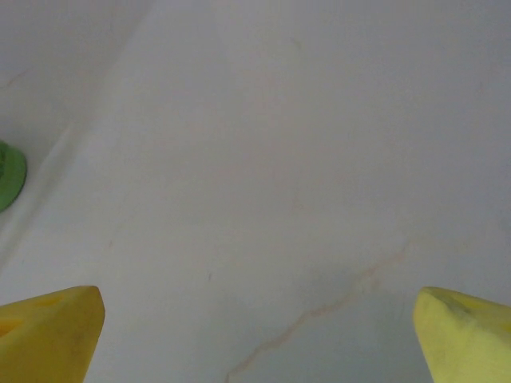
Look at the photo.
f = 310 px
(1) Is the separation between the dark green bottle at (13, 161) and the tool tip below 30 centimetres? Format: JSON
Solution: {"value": true}
